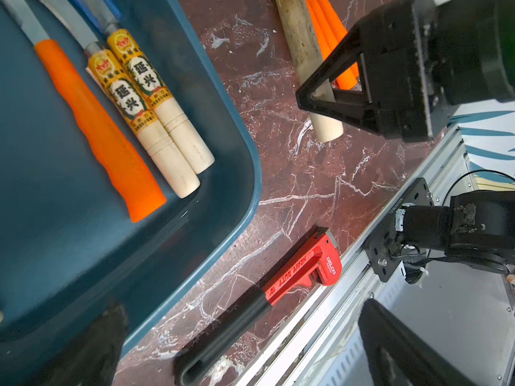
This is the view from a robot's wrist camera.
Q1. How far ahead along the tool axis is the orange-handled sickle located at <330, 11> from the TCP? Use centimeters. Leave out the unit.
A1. 33.5

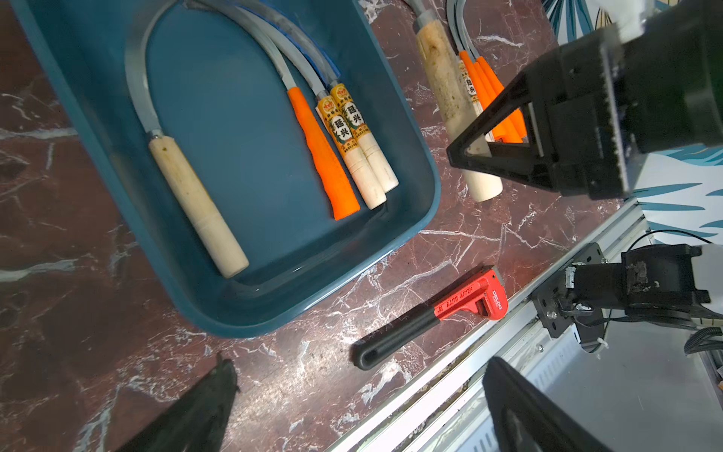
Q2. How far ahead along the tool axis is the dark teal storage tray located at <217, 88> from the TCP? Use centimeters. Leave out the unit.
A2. 22.5

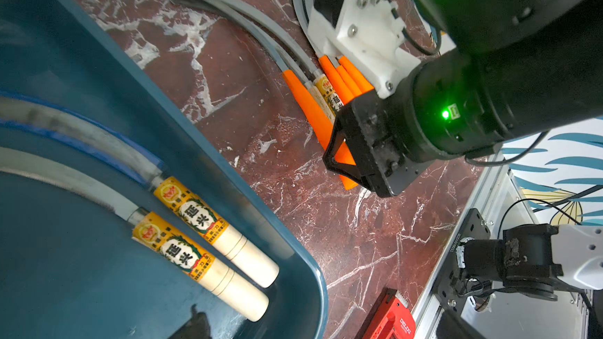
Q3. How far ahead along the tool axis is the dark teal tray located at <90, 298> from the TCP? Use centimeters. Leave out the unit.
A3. 5.8

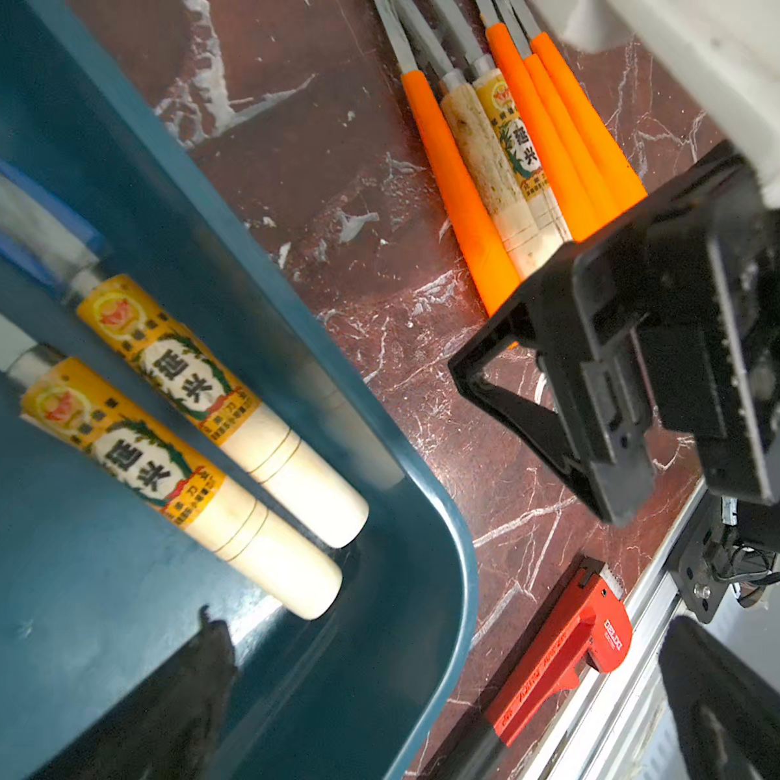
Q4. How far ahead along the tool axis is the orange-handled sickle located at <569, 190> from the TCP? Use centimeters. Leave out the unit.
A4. 23.5

